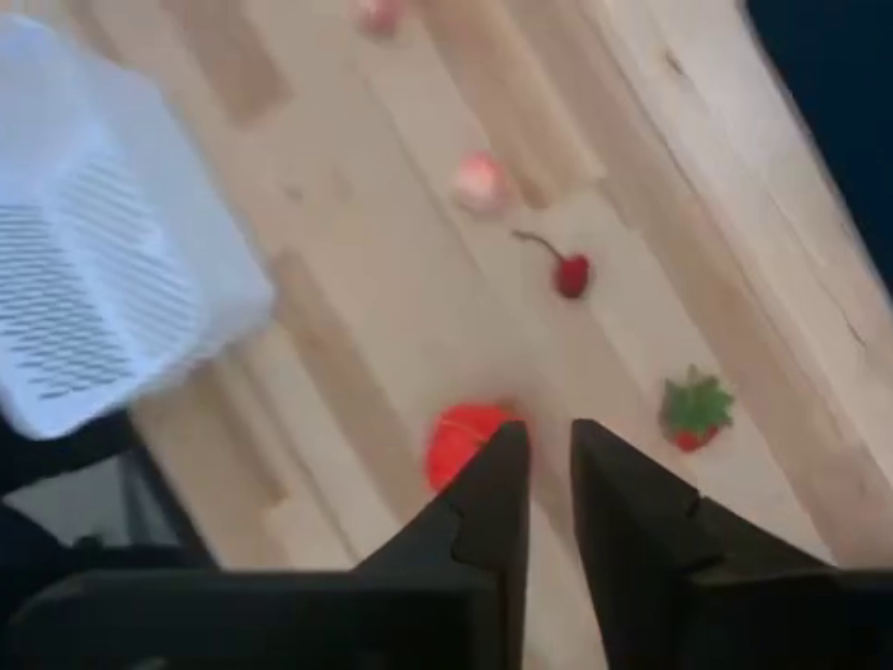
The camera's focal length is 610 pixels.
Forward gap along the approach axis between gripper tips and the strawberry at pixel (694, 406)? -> 200 millimeters ahead.
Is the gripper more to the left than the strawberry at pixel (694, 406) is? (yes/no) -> yes
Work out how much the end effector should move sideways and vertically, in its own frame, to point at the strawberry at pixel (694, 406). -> It's 101 millimeters to the right and 96 millimeters down in the gripper's frame.
